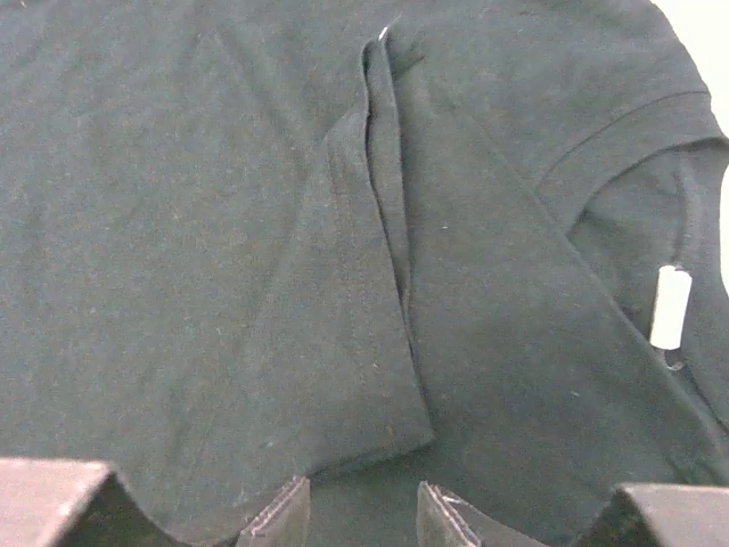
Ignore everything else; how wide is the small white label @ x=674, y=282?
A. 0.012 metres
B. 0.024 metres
A
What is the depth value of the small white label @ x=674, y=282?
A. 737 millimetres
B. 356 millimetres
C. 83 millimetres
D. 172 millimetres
D
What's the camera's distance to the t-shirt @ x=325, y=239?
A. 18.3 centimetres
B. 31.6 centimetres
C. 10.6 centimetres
A
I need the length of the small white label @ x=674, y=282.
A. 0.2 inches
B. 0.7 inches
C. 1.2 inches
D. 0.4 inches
C
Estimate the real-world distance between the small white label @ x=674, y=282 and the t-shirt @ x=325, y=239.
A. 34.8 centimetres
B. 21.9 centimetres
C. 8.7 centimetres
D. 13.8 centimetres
D
